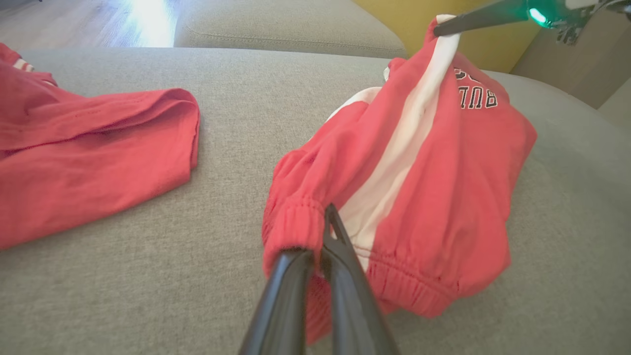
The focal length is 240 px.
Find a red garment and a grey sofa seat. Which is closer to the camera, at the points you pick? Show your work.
Red garment: pixel (99, 152), depth ≈ 14.7 cm
Grey sofa seat: pixel (321, 26), depth ≈ 53.6 cm
Compare the depths: 14.7 < 53.6
Answer: red garment
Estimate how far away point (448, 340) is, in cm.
12.9
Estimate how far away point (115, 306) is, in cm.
10.8
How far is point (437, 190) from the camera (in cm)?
12.5
